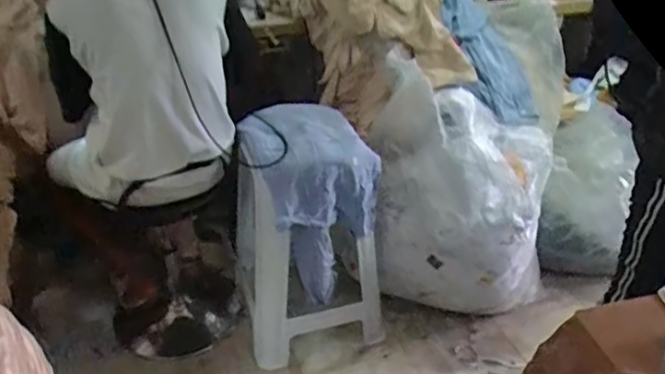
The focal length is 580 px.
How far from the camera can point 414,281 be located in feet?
5.598

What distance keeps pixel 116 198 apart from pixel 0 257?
38.2 cm

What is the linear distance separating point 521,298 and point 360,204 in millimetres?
712

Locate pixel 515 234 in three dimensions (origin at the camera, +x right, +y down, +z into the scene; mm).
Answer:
(535, 139, 1707)

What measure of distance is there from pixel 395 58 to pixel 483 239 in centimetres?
58.5

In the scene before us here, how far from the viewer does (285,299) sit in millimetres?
1591

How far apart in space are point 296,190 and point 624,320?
0.896 m

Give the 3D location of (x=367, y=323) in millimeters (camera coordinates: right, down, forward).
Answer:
(104, 400, 1704)

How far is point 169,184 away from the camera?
1.464 m

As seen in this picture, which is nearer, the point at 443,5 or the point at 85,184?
the point at 85,184

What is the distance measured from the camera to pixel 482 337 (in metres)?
1.772

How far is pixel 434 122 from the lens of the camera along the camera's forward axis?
64.31 inches

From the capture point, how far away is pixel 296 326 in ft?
5.318

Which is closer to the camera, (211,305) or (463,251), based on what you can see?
(463,251)

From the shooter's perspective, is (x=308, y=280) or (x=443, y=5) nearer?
(x=308, y=280)

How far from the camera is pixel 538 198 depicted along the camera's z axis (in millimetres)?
1715

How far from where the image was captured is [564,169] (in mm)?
1877

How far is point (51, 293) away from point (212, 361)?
50.7 cm

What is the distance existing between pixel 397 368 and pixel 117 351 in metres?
0.834

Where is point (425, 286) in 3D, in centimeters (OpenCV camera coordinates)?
(27.3, 29.2, 172.0)

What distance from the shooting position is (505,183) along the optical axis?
1.680 m

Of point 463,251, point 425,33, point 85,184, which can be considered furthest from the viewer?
point 425,33

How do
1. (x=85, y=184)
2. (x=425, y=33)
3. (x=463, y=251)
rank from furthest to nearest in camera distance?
1. (x=425, y=33)
2. (x=463, y=251)
3. (x=85, y=184)
